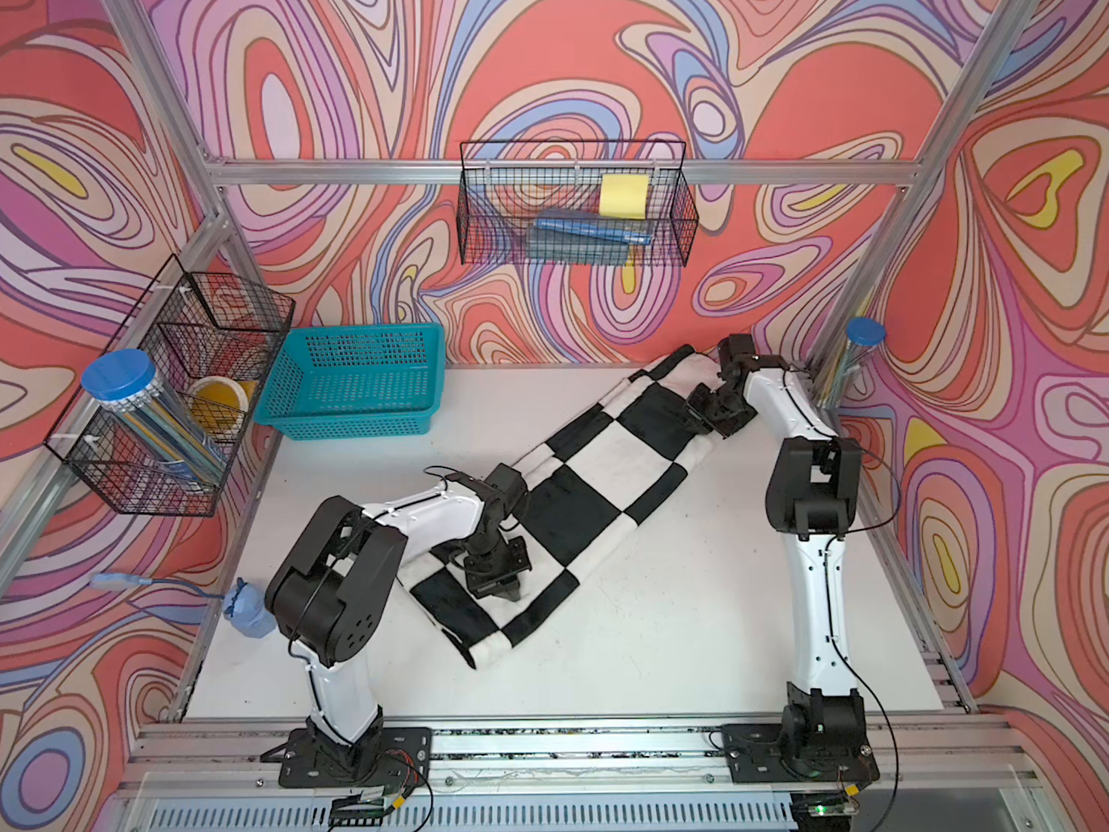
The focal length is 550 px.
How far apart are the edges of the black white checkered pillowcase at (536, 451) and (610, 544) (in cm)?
23.0
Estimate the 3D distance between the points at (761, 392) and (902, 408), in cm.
36.7
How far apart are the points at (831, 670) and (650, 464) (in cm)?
45.7
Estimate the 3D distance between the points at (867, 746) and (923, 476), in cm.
44.6
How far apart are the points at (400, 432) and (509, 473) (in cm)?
36.1
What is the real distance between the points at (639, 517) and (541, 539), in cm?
17.9
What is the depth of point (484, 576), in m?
0.816
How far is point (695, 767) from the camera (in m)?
0.744
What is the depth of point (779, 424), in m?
0.757
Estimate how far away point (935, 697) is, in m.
0.800
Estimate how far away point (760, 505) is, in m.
1.002
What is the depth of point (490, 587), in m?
0.809
